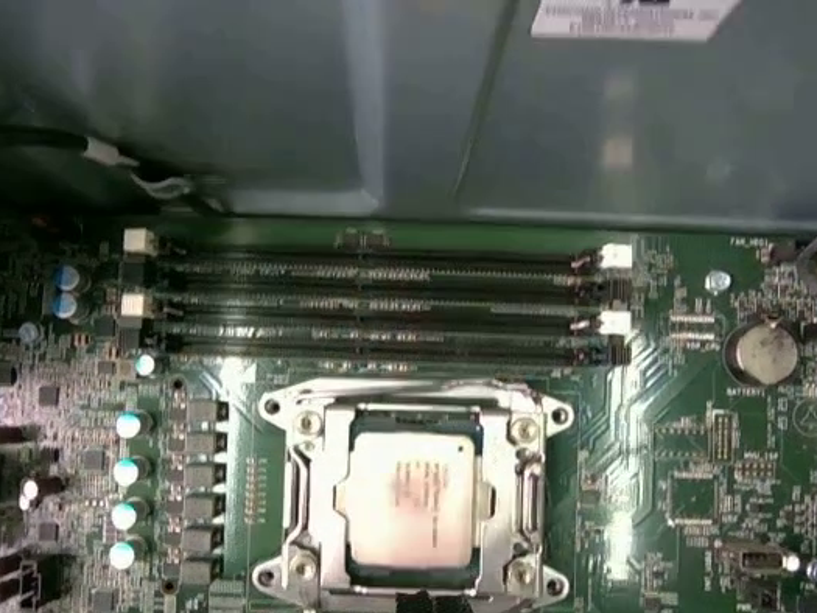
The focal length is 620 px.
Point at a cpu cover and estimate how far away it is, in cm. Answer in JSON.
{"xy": [526, 495], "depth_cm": 19.6}
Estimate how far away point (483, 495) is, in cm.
19.5
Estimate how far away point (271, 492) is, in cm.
20.2
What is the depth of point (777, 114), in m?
0.129
